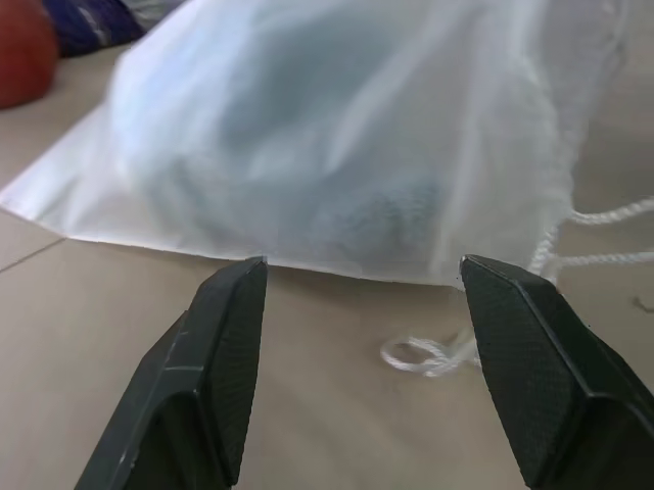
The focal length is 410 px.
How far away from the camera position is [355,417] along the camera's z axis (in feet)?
0.38

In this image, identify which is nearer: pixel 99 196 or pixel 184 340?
pixel 184 340

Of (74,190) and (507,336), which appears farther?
(74,190)

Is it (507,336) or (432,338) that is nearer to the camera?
(507,336)

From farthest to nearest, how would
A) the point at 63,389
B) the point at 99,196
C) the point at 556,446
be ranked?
the point at 99,196 → the point at 63,389 → the point at 556,446

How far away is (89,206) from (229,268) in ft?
0.37

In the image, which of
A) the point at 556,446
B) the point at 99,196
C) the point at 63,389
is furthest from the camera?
the point at 99,196

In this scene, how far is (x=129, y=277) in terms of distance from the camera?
0.481ft

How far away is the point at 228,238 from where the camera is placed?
15.0 cm

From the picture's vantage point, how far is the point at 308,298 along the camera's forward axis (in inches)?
5.57

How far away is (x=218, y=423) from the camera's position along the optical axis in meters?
0.06

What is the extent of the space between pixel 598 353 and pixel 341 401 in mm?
74

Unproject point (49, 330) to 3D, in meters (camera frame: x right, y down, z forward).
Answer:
(-0.089, 0.026, 0.130)

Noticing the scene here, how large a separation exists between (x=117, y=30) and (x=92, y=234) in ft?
0.74

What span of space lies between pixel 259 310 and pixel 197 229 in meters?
0.07

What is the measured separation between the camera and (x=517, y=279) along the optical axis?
7.8cm

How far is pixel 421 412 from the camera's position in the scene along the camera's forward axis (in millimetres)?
117

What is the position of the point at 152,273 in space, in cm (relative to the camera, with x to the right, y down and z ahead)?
(-6.4, 0.9, 14.8)

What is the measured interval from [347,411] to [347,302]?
0.124 ft

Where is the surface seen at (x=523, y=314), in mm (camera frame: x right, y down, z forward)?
(35, 12, 72)

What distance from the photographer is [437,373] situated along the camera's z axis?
0.413 feet

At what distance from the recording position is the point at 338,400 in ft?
0.39

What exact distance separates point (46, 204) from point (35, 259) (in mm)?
33
